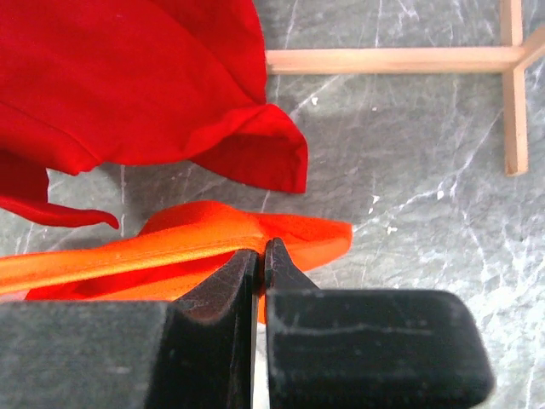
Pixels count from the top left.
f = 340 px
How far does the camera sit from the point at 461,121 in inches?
16.3 in
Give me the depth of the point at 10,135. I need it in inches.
6.6 in
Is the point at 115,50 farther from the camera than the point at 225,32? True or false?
false
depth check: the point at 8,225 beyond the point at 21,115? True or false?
true
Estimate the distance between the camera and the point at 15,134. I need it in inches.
6.7 in
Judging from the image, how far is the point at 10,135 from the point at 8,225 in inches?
14.5 in
